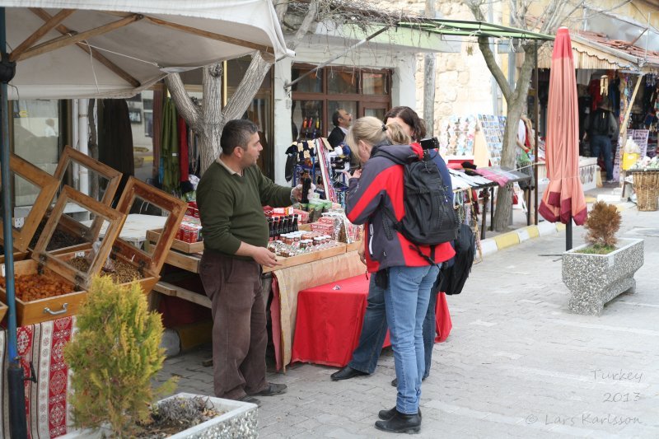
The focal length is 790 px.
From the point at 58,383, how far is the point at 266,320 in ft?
5.14

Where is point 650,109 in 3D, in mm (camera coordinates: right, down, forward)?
(8938, -3052, 21891)

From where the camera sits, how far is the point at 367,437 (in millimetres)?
4621

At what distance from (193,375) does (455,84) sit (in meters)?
14.3

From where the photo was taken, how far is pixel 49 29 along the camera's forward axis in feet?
12.4

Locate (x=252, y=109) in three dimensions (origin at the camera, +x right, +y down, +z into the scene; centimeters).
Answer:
(-117, -167, 1198)

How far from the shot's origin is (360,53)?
1344 centimetres

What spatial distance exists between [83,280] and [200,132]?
341 cm

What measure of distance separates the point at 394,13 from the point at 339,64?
8.98ft

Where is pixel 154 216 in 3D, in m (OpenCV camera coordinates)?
(-1.73, -0.03, 7.75)

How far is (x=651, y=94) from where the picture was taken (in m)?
21.8

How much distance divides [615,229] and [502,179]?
3.17 metres

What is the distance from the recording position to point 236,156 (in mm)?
4941

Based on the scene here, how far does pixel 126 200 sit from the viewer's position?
16.5 feet

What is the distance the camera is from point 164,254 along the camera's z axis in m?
5.02

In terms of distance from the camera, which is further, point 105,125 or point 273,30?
point 105,125

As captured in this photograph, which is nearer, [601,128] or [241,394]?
[241,394]

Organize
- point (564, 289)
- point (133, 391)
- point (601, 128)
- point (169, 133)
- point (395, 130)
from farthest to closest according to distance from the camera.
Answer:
point (601, 128)
point (169, 133)
point (564, 289)
point (395, 130)
point (133, 391)

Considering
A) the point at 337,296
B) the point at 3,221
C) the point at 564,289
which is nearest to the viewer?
the point at 3,221

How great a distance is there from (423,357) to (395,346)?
403 millimetres

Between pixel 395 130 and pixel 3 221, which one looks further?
pixel 395 130

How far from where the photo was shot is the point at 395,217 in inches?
179

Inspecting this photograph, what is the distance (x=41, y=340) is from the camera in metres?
4.26
